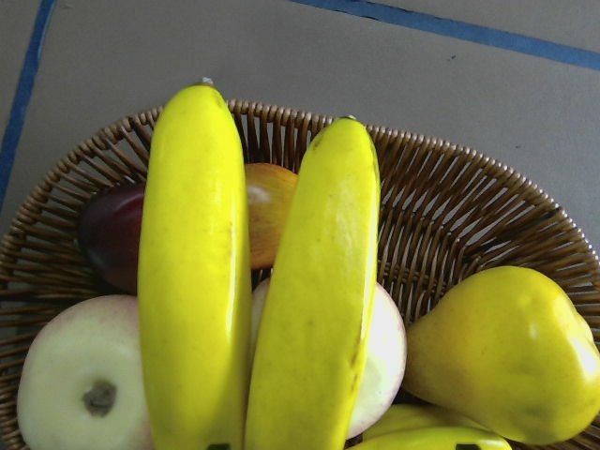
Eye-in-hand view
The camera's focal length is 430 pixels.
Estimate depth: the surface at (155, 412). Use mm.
Around 151 mm.

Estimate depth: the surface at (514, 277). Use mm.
Around 193 mm.

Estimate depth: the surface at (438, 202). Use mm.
Around 233 mm.

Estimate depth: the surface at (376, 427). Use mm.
Around 203 mm.

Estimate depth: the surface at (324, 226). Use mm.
Around 154 mm.

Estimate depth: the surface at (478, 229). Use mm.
Around 234 mm.

